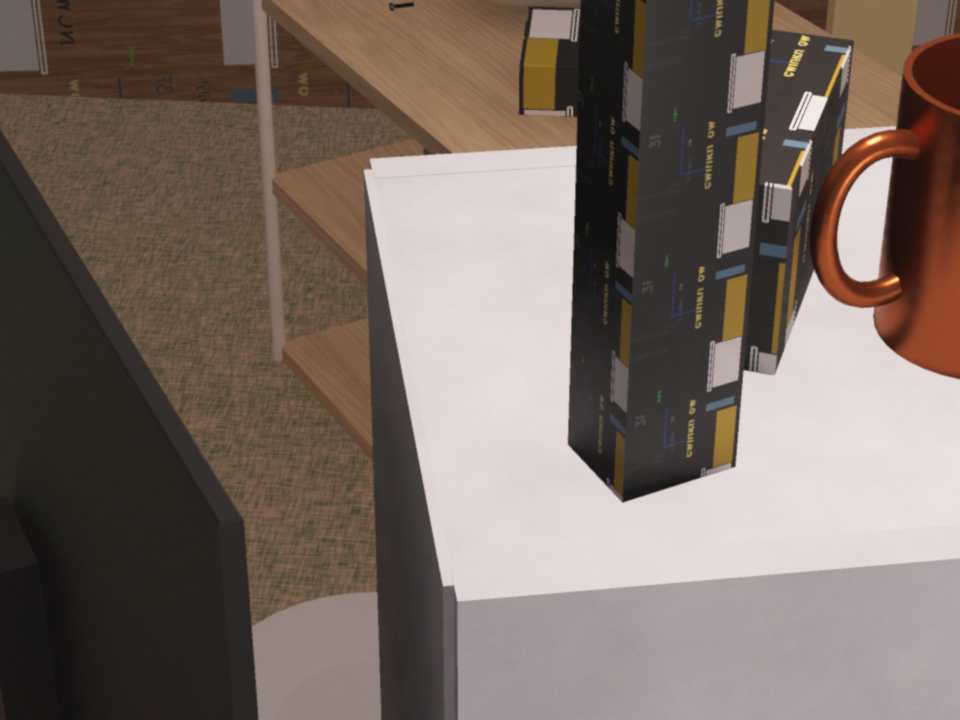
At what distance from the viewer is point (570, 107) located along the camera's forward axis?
128.0 centimetres

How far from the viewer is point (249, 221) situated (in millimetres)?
1781

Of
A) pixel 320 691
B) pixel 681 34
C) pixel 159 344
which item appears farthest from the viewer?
pixel 159 344

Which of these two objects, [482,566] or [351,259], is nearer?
[482,566]

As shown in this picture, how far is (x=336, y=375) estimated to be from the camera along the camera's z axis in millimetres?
1564

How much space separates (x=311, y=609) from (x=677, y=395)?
661 mm

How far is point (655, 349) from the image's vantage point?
688mm

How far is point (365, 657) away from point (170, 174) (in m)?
0.667

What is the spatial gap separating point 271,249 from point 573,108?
1.140 ft

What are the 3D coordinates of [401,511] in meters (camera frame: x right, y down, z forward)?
(-0.031, 0.060, 0.839)

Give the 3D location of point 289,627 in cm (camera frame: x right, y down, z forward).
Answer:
(-11.8, 16.5, 131.6)

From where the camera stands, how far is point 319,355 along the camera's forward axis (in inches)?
62.45

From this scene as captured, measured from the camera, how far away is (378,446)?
95.2 centimetres

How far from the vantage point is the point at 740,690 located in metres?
0.711

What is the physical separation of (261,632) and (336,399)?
0.270m

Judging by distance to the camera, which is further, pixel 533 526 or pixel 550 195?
pixel 550 195

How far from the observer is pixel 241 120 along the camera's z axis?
6.355 feet
